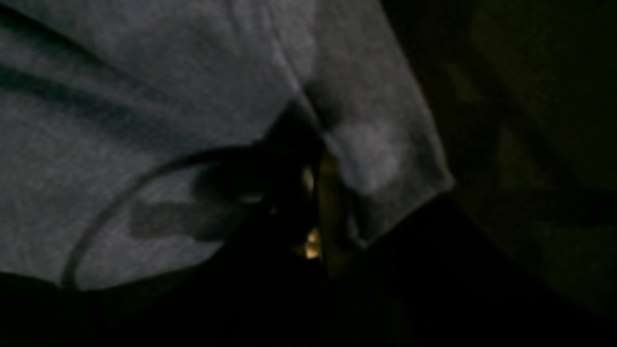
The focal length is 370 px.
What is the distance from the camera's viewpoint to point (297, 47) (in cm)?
9.0

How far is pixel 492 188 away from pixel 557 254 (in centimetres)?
3.7

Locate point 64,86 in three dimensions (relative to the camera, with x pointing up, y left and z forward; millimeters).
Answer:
(23, 64, 105)

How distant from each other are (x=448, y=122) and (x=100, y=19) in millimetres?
101

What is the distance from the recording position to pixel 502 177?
0.119 m

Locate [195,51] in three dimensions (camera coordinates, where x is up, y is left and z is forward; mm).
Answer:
(31, 28, 95)

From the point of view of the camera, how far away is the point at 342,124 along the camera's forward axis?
91 mm

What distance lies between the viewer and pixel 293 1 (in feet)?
0.288

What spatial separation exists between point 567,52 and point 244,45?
0.101 m

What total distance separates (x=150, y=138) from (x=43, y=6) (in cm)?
4.0

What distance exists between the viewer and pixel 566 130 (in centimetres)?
11.4

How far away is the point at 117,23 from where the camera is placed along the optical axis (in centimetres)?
9.5

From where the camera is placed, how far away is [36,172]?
11.4 centimetres

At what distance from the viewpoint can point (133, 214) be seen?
11.4 cm

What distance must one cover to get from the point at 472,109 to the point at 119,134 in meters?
0.105

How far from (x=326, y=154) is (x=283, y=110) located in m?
0.016

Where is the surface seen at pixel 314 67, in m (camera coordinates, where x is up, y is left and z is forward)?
(0.026, -0.002, 0.090)

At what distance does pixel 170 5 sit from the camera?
0.091 m

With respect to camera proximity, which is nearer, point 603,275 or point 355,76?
point 355,76

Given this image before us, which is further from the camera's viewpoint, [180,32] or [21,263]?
[21,263]
